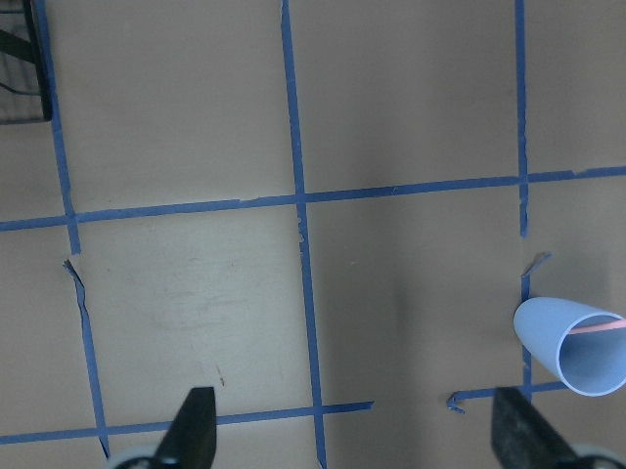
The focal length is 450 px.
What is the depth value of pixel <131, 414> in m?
approx. 0.504 m

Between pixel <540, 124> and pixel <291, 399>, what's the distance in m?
approx. 0.404 m

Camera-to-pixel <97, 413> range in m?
approx. 0.502 m

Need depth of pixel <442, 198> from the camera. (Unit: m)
approx. 0.489 m

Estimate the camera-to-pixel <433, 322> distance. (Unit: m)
approx. 0.505 m

